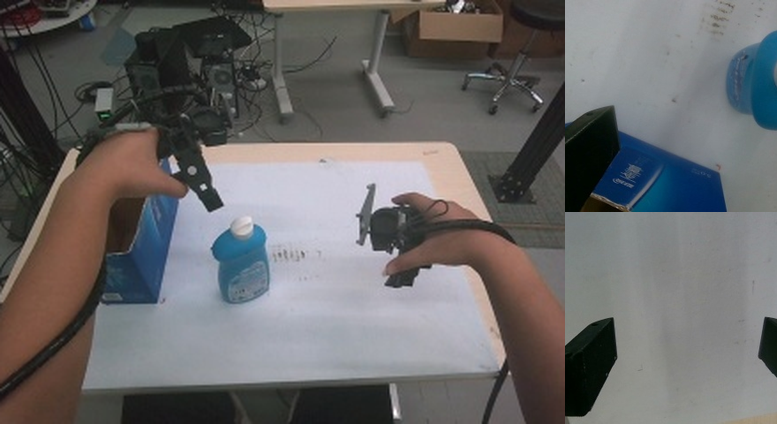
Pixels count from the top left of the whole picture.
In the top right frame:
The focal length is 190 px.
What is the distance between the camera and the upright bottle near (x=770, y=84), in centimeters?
I'd say 13.4cm.
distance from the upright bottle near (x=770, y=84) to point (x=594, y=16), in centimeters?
Around 29.8cm.
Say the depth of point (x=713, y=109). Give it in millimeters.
It's roughly 310mm from the lens.
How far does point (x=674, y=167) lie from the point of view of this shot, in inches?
Close to 11.0in.
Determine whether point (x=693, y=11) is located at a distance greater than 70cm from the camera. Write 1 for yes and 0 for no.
0
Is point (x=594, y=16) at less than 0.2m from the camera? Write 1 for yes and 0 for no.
0
